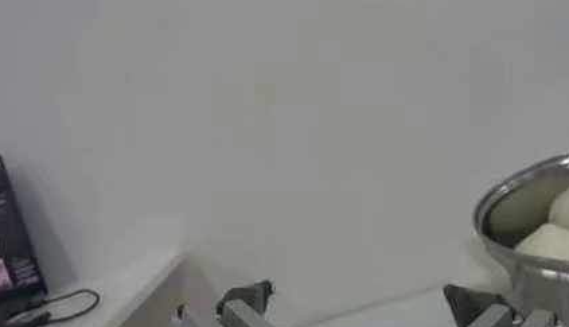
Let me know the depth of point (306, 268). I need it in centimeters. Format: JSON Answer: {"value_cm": 76.9}
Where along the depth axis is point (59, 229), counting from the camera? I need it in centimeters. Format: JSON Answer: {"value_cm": 84.3}
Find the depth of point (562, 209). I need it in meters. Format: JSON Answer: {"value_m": 0.444}
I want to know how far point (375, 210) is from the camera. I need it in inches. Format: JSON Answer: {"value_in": 28.6}
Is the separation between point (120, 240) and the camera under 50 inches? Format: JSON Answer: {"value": true}
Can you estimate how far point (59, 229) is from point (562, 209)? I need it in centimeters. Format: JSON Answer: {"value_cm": 81.0}
